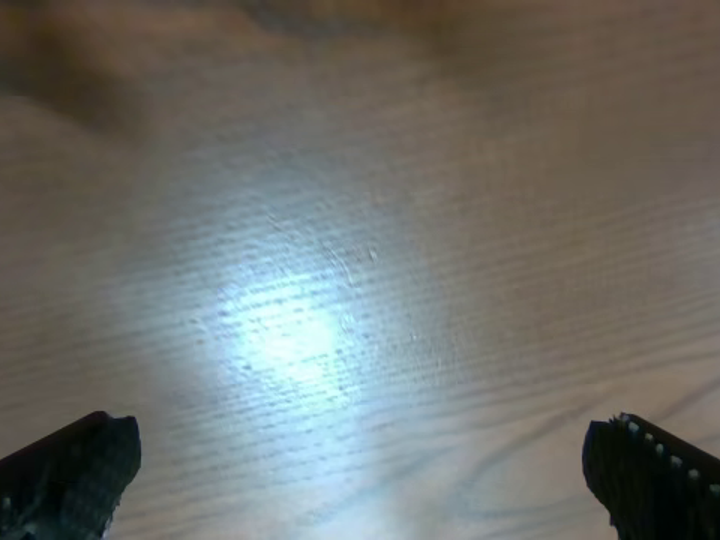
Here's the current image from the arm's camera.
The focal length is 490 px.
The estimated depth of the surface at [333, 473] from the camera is 21.5 cm.
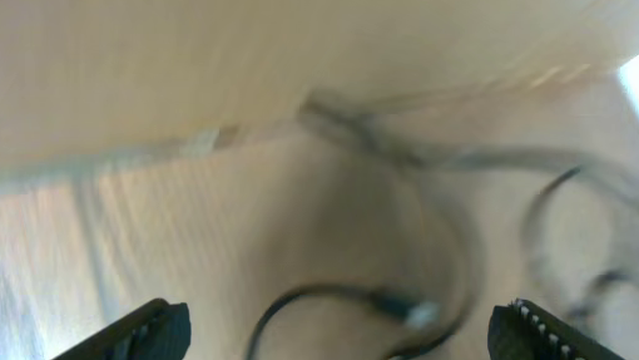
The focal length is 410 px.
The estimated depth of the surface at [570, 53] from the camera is 35.0 cm.
